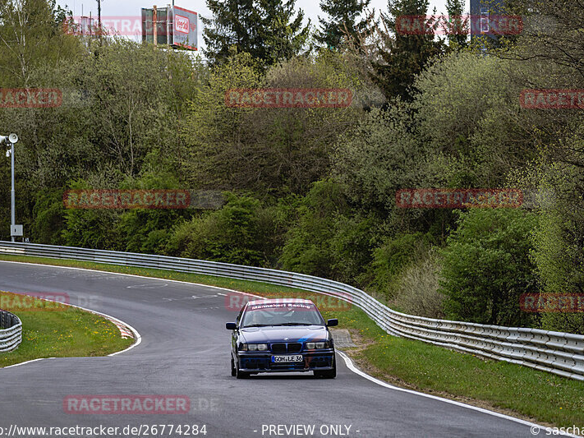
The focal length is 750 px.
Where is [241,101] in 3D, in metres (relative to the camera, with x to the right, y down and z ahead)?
(-3.57, -8.38, 53.39)

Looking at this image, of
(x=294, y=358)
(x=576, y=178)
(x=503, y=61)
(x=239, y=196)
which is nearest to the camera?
(x=294, y=358)

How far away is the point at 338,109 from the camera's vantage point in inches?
1974

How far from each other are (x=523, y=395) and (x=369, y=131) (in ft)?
105

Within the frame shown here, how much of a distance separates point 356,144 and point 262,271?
8988 millimetres

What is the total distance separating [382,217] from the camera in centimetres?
4200

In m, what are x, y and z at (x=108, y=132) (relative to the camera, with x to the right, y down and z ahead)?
(-14.27, -6.69, 58.29)

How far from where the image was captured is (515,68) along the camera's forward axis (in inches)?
1220

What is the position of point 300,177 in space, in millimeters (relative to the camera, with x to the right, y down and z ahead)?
(574, -2860, 52061)

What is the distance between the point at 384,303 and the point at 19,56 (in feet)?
138

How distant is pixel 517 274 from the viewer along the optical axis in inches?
918

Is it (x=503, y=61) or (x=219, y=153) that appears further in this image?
(x=219, y=153)

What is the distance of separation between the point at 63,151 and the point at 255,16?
19884mm

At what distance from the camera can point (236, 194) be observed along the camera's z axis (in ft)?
161

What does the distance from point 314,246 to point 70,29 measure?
43.8m

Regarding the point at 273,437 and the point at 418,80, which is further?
the point at 418,80

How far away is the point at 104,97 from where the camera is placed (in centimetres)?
5823

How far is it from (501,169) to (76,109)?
36590mm

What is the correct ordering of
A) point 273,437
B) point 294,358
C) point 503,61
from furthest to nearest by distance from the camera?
point 503,61
point 294,358
point 273,437

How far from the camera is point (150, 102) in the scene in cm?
5885

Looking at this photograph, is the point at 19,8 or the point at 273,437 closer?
the point at 273,437

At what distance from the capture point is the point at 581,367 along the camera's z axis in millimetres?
12975

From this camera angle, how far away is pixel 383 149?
40.9 meters
